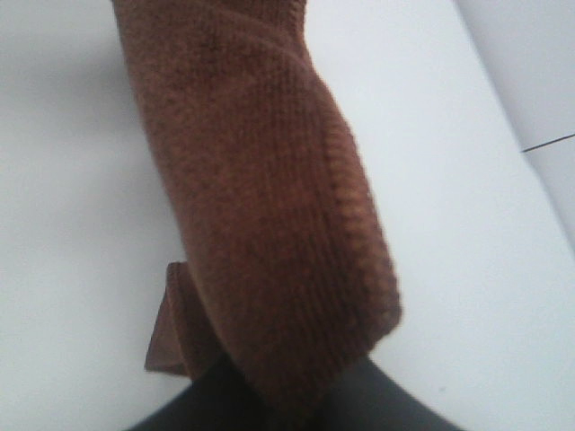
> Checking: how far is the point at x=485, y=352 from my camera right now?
It's about 16.1 in away.
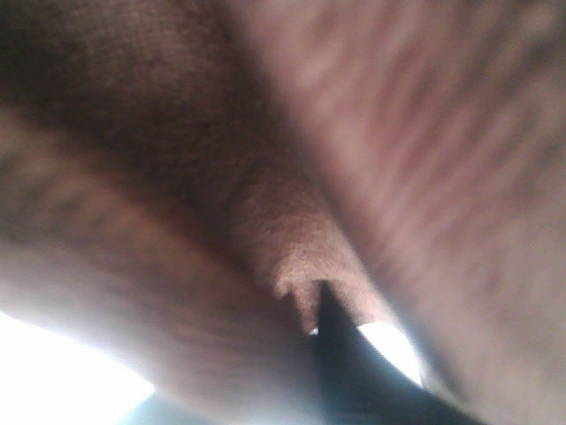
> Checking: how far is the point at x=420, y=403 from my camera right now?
It's about 2.6 in away.
